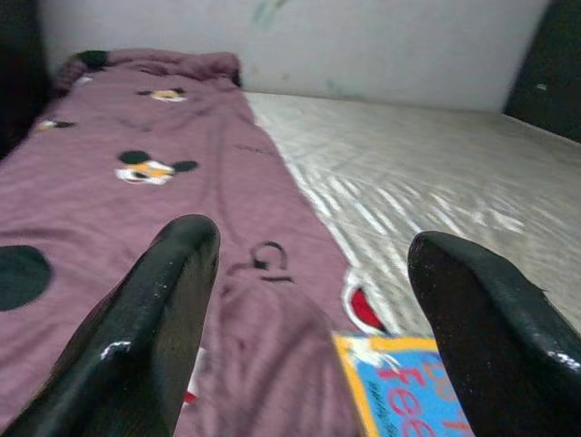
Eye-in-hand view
camera-to-spot at pixel 98,84 minus camera-to-spot at pixel 316,173 (centimeters)? Return JSON.
Answer: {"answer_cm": 26.6}
How far from the camera would you say the spot at pixel 171,127 is (centimeters)? Return JSON.
Answer: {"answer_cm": 82.9}
how much further back is the spot at pixel 273,16 compared to the spot at pixel 255,224
(Unit: centimeters) Return JSON.
Answer: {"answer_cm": 80.5}
Check whether the distance from the camera to the spot at pixel 108,91 is below 150 cm. Return JSON.
Answer: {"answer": true}
the depth at the spot at pixel 136,217 (centimeters)? Return JSON.
Answer: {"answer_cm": 50.0}
